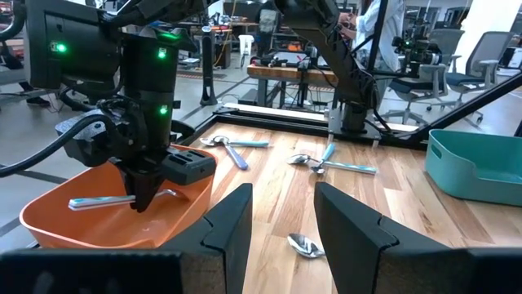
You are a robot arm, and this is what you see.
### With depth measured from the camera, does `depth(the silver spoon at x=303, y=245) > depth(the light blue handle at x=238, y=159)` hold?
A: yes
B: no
B: no

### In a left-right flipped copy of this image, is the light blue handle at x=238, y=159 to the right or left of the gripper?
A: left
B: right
B: right

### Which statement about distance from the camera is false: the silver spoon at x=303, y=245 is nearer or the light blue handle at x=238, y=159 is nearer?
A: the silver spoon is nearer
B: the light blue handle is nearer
B: the light blue handle is nearer

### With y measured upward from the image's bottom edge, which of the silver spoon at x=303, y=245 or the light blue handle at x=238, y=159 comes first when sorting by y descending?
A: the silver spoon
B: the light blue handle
B: the light blue handle

